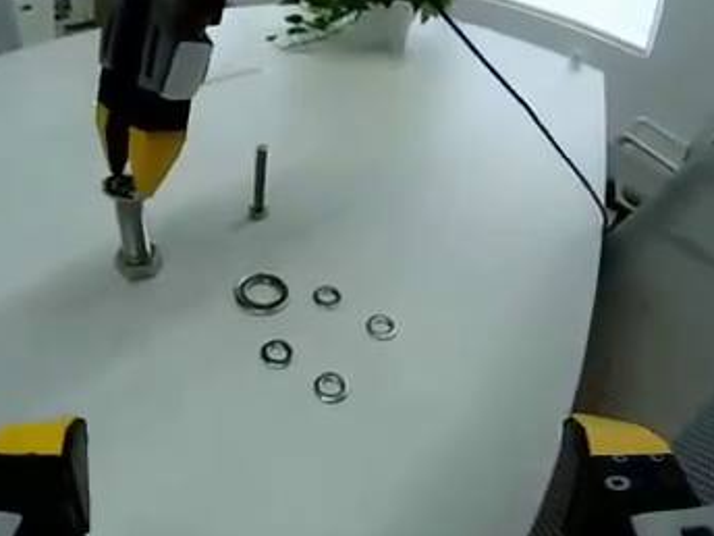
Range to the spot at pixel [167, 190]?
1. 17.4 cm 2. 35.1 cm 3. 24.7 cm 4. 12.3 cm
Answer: 2. 35.1 cm
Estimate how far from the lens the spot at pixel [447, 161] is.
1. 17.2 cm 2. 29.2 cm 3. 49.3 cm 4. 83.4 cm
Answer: 3. 49.3 cm
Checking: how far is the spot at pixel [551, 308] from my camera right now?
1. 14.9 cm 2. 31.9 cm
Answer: 2. 31.9 cm
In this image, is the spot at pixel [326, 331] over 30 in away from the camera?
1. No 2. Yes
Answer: 1. No
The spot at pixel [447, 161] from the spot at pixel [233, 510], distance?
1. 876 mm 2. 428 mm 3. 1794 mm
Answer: 2. 428 mm
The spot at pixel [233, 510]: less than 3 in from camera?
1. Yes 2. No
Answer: 2. No
